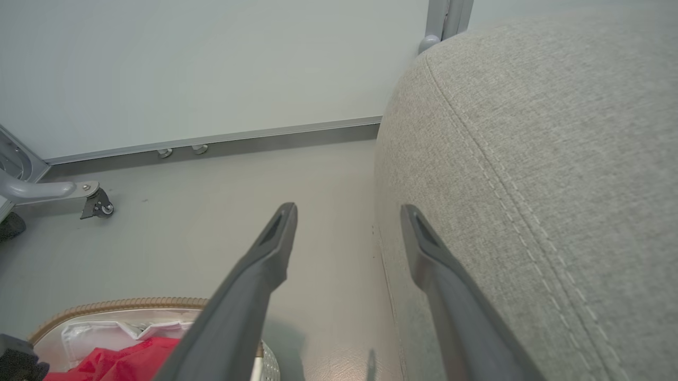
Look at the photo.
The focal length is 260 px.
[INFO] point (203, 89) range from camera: 51.7 cm
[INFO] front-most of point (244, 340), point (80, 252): point (244, 340)
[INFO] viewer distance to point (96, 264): 50.5 cm
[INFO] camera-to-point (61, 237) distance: 56.0 cm
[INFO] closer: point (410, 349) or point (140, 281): point (410, 349)
